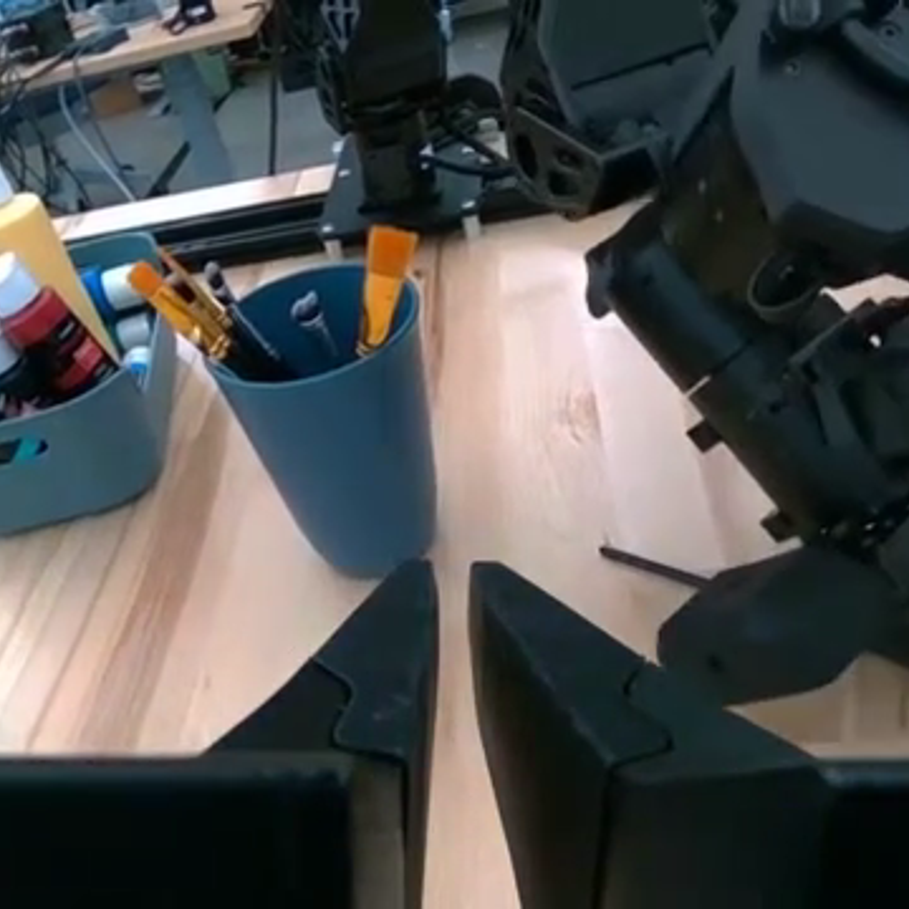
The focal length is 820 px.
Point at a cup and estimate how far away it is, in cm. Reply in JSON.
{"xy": [321, 433], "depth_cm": 30.4}
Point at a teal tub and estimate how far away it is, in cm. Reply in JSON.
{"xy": [21, 433], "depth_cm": 40.1}
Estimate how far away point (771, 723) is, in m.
0.28
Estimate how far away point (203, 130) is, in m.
2.29
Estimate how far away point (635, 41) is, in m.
0.27
